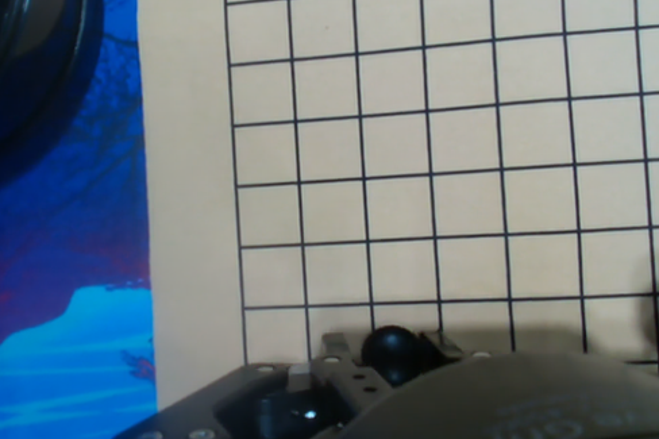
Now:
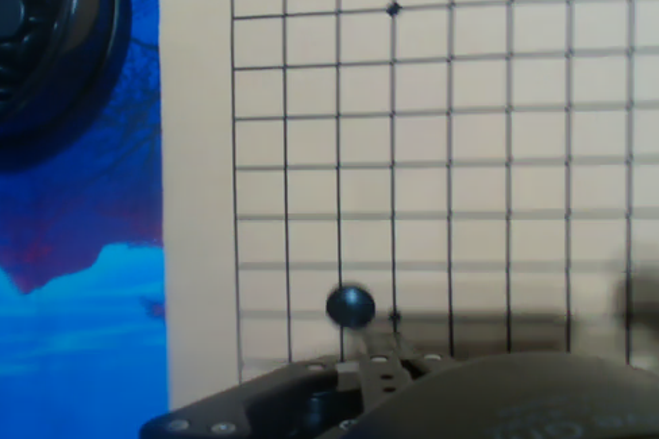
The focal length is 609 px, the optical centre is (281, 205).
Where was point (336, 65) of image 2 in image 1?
[355, 54]
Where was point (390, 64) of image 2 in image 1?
[421, 49]
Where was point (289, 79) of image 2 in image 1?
[298, 73]
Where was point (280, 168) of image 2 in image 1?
[292, 183]
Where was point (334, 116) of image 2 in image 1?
[355, 117]
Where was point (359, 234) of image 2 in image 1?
[393, 259]
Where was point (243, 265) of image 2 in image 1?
[251, 305]
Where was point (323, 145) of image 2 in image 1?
[343, 152]
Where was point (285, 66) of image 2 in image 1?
[292, 59]
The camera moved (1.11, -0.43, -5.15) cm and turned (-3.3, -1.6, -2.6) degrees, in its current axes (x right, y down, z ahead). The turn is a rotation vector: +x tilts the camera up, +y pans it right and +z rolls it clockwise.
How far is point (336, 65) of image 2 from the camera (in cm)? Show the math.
Same point in image 1: (355, 54)
Lens distortion: small
With the camera's turn undone = (355, 54) rotated by (3.3, 1.6, 2.6) degrees = (381, 20)
Disparity in x = 381 - 336 = 45 px
Pixels from centre = 381 - 281 = 100 px
Depth = (focal length × move right - pixels from centre × move ahead) / disparity = (609 × 1.11 - 100 × (-5.15)) / 45 = (675.99 - (-515)) / 45 = 1190.99 / 45 = 26.5 cm
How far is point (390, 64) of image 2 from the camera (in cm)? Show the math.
Same point in image 1: (421, 49)
Lens distortion: small
With the camera's turn undone = (421, 49) rotated by (3.3, 1.6, 2.6) degrees = (449, 17)
Disparity in x = 449 - 390 = 59 px
Pixels from centre = 449 - 281 = 168 px
Depth = (focal length × move right - pixels from centre × move ahead) / disparity = (609 × 1.11 - 168 × (-5.15)) / 59 = (675.99 - (-865.2)) / 59 = 1541.19 / 59 = 26.1 cm
